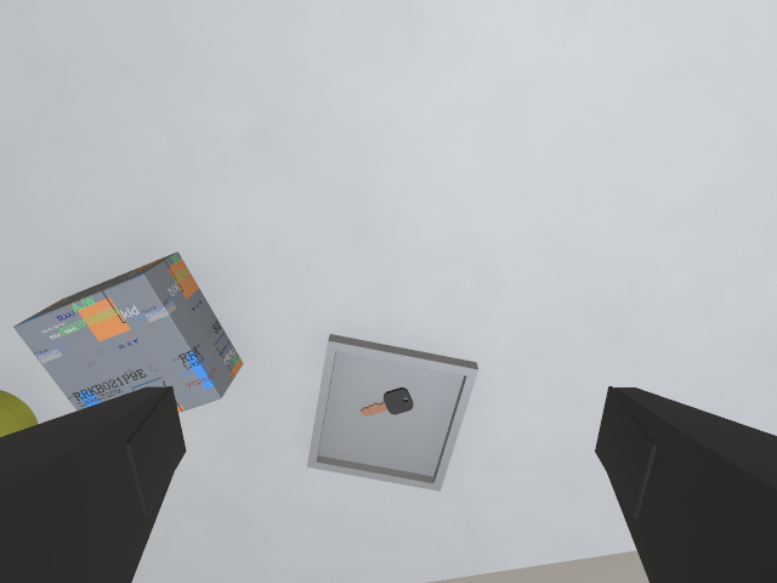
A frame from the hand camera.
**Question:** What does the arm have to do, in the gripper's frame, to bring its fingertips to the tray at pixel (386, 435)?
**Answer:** left: 0.3 cm, down: 18.9 cm, forward: 22.3 cm

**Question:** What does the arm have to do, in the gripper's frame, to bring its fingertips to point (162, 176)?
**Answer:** left: 14.9 cm, up: 1.2 cm, forward: 23.3 cm

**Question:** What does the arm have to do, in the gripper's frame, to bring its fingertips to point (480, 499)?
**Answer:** right: 7.7 cm, down: 25.6 cm, forward: 22.3 cm

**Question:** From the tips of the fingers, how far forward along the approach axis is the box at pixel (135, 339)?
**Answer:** 18.6 cm

